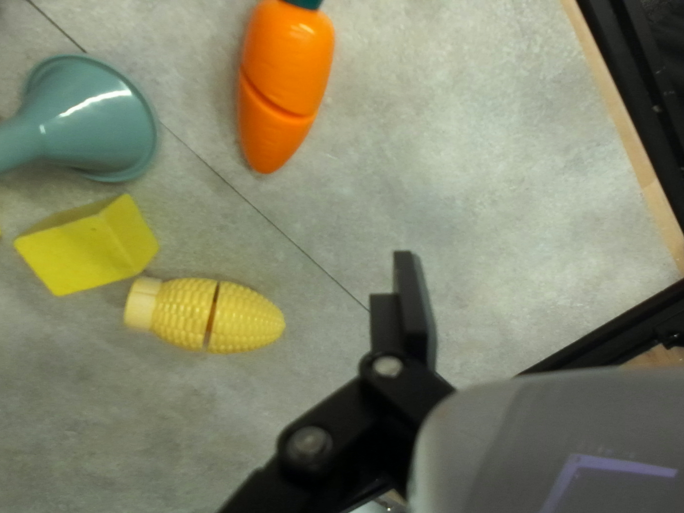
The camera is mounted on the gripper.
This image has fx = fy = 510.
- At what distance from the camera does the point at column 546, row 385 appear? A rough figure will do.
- That's 0.08 m.
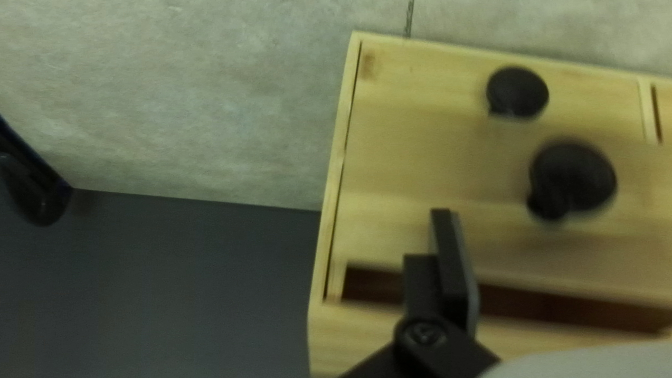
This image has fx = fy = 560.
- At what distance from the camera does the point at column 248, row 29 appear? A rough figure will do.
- That's 0.33 m.
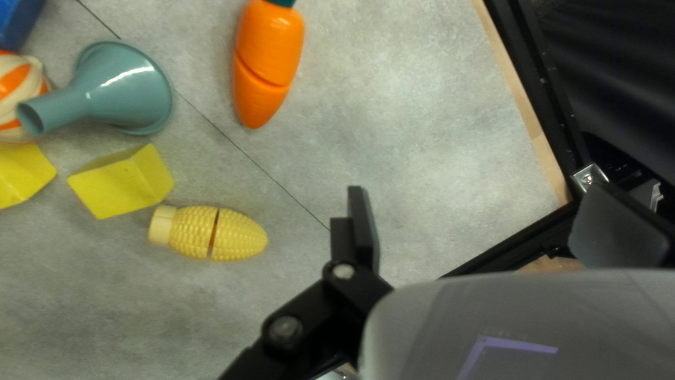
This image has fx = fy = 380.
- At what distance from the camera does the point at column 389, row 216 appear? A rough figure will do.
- That's 0.30 m.
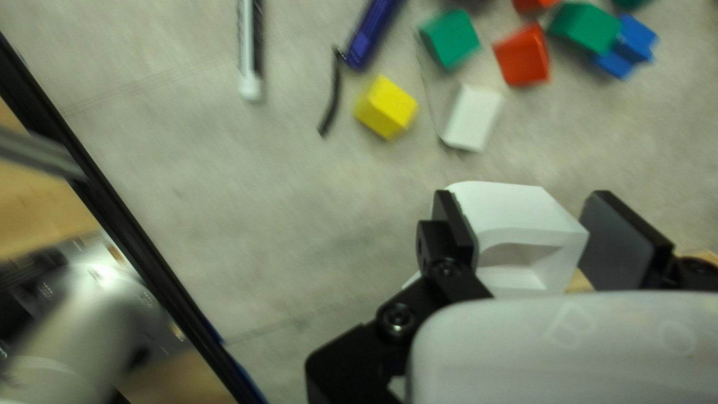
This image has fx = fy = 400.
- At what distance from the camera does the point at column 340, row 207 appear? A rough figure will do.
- That's 0.41 m.
